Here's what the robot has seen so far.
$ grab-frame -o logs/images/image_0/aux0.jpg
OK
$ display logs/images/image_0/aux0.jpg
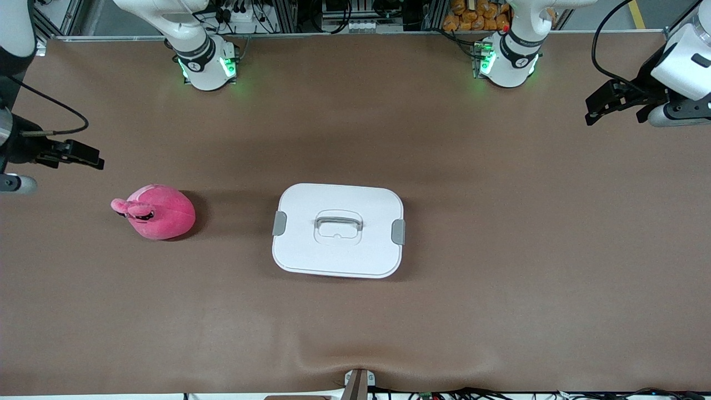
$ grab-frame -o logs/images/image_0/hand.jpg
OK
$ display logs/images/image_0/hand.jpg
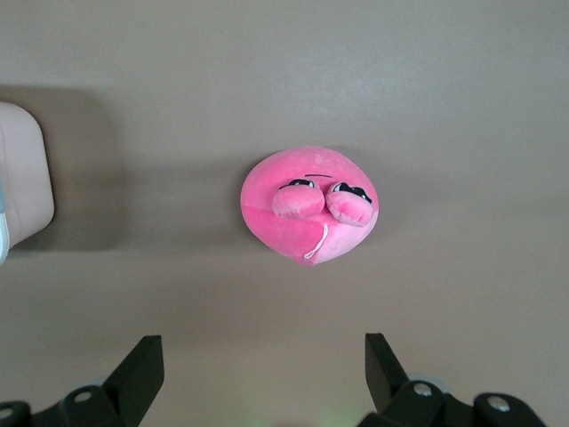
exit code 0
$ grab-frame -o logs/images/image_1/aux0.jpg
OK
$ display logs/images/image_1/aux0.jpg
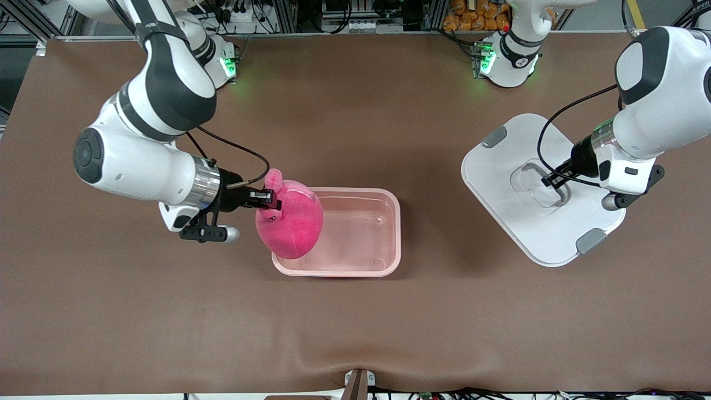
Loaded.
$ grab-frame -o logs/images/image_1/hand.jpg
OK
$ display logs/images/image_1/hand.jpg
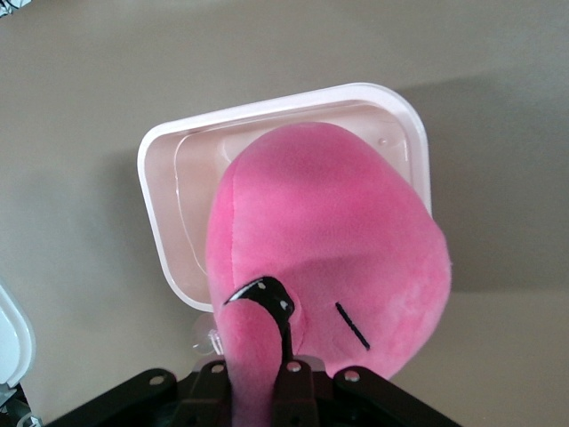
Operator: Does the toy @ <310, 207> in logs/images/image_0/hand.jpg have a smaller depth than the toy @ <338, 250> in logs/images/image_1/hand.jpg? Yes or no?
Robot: no
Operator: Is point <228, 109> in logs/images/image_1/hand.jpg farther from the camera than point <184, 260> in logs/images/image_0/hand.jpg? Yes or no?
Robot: no
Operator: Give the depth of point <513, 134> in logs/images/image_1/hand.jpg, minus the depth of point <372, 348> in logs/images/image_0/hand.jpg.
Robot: 8.6 inches
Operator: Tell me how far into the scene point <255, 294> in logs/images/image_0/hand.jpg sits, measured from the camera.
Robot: about 23.0 inches
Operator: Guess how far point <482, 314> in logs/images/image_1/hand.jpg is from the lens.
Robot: about 16.6 inches
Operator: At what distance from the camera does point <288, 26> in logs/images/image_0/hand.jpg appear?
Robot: about 18.7 inches
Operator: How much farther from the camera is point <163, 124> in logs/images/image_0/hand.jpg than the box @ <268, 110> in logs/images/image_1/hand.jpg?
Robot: 7.8 inches
